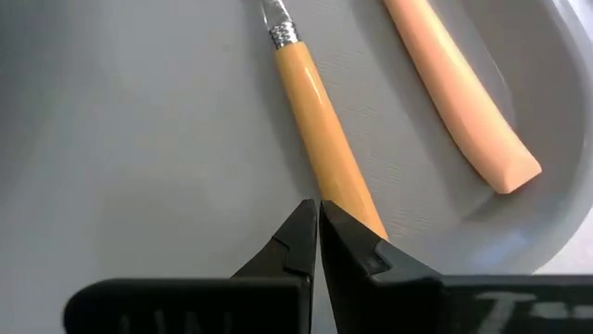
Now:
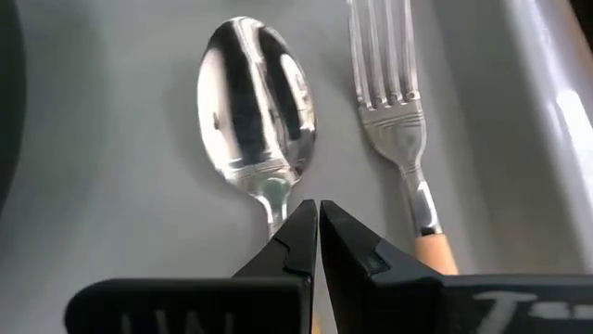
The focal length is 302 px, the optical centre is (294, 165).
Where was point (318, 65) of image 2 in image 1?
out of view
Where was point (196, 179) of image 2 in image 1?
out of view
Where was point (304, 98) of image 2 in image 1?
out of view
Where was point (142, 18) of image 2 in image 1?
out of view
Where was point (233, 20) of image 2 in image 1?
out of view
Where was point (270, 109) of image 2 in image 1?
out of view
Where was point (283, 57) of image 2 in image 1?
out of view
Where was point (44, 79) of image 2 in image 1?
out of view
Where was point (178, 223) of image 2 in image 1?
[165, 24]
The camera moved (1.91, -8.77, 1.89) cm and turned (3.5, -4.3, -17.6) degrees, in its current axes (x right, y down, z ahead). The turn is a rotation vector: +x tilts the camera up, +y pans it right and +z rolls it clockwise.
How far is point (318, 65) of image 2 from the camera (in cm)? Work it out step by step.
Same point in image 1: out of view, so can't triangulate
Depth: about 12.4 cm
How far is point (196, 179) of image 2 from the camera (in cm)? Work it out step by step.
Same point in image 1: out of view, so can't triangulate
Depth: about 11.9 cm
